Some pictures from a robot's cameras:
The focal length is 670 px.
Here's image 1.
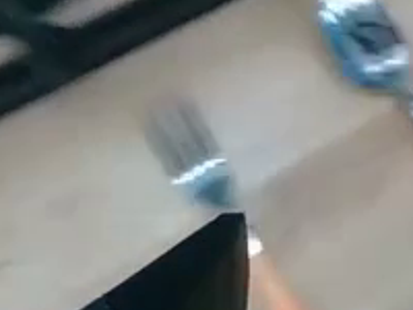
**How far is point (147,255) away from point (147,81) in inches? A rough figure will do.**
4 inches

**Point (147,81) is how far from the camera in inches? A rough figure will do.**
14 inches

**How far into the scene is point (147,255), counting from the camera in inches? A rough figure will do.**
14 inches

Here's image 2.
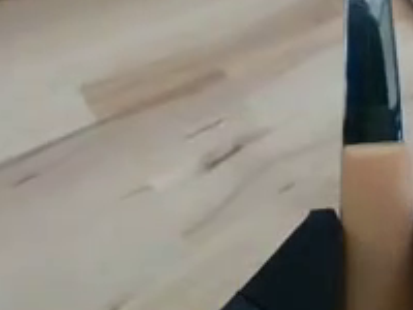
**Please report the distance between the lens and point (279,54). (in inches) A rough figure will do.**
18 inches

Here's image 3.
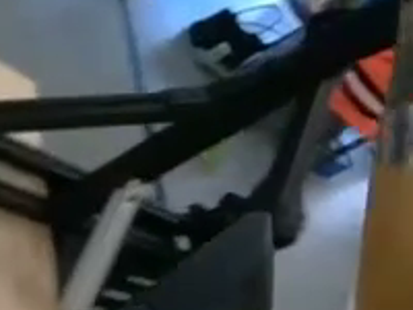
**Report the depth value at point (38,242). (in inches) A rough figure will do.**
27 inches

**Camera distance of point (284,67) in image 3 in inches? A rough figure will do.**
23 inches

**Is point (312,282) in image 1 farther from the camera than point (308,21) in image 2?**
No

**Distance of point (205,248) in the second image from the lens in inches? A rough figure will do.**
15 inches

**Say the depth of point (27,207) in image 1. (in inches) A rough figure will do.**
14 inches

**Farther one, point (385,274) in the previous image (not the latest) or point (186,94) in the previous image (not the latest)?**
Point (186,94) in the previous image (not the latest)

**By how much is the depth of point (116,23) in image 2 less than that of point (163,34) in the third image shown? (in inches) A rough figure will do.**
127 inches

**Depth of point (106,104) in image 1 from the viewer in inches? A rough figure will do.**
14 inches

